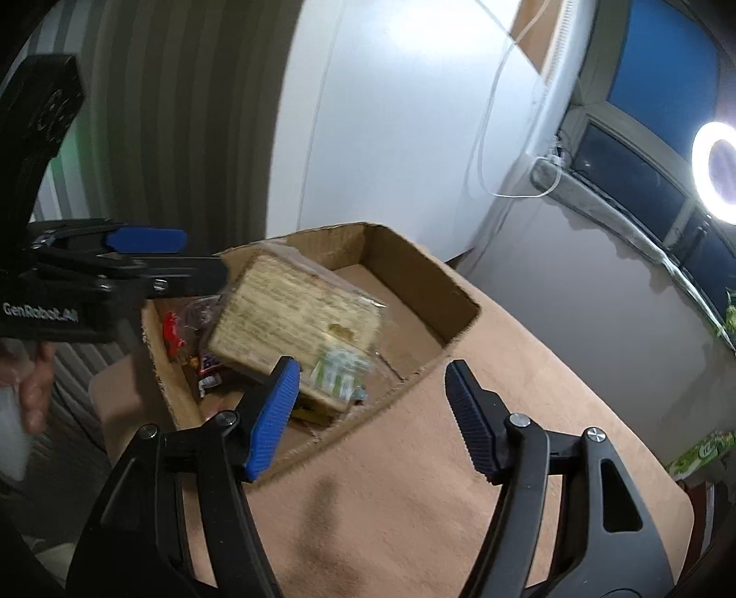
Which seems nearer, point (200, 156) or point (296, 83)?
point (296, 83)

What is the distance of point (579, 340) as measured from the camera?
2.018 ft

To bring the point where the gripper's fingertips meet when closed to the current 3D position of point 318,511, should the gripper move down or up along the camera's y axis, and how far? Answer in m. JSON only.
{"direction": "down", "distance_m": 0.108}

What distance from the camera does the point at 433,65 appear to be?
0.237 metres

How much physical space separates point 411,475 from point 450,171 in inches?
16.48

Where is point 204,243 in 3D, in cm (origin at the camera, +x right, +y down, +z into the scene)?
(-22.1, -6.3, 33.1)

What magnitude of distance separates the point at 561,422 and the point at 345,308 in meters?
0.272

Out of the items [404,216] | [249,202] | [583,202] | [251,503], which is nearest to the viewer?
[251,503]

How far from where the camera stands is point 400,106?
0.834 ft

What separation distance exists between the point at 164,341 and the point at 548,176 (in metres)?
0.778

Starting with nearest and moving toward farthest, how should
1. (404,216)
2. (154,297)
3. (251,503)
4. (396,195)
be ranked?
(154,297)
(251,503)
(396,195)
(404,216)

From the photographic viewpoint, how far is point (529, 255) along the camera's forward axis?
0.671 metres

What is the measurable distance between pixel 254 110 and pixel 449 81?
0.240m

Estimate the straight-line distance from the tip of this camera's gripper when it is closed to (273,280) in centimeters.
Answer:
9.4

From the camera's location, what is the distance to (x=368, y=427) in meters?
0.200

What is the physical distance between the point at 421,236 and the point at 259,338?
381 mm

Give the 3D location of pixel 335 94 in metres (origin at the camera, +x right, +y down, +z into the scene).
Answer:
(-0.028, -0.164, 0.195)

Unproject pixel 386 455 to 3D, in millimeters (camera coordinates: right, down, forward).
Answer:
(13, 122, 185)

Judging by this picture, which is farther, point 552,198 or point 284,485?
point 552,198

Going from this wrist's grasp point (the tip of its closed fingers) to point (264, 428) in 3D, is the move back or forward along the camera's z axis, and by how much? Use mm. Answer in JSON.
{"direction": "back", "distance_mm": 56}

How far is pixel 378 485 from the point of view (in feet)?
0.544

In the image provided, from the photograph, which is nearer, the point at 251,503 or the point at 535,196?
the point at 251,503

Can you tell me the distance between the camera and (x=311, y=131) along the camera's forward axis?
0.204 meters

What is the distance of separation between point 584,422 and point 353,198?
38.6 centimetres

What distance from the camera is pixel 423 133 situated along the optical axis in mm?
312

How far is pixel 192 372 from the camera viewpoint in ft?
0.582

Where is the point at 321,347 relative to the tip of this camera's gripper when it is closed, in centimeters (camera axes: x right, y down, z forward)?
(-3.2, 0.0, 4.7)
